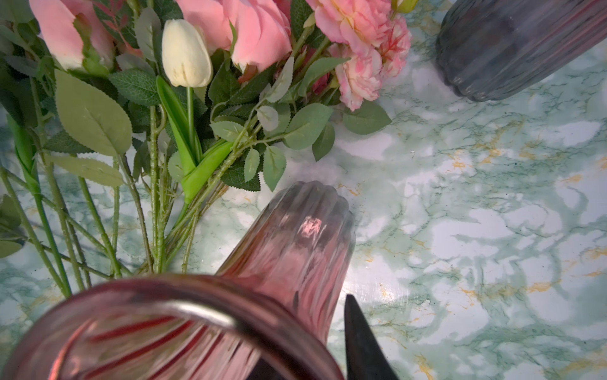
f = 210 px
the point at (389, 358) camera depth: 0.26 m
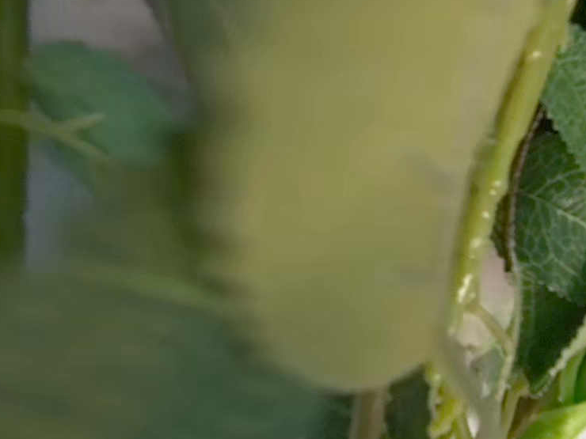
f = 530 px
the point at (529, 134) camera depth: 0.10 m
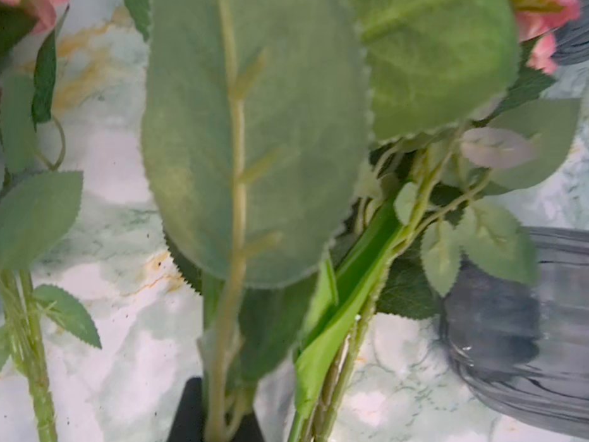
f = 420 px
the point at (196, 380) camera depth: 0.09 m
